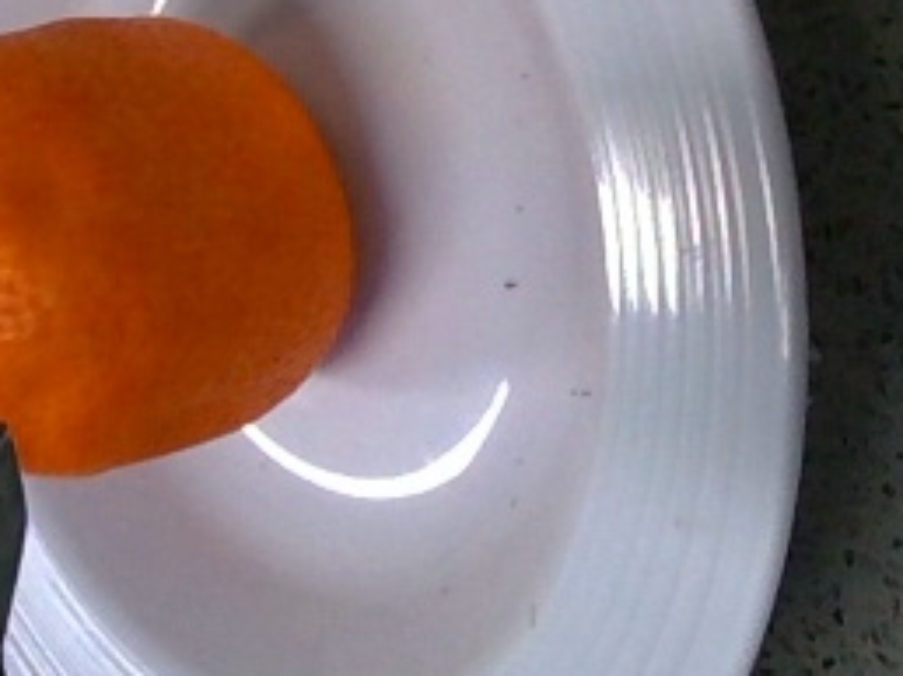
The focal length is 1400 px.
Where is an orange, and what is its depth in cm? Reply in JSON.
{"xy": [96, 215], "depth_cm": 18.8}
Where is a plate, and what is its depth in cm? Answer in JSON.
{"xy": [400, 653], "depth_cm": 21.4}
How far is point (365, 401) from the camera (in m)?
0.23
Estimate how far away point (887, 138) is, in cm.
17.1
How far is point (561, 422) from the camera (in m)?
0.20
